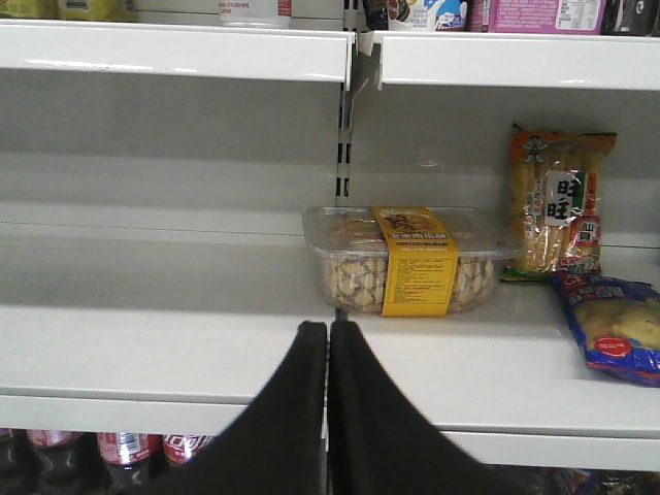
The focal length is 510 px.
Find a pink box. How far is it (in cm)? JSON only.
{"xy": [491, 15], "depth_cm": 39.4}
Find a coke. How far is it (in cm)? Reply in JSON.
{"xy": [129, 454], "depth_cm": 62.0}
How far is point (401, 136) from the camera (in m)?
0.707
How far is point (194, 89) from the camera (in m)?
0.692
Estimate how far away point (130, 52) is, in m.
0.334
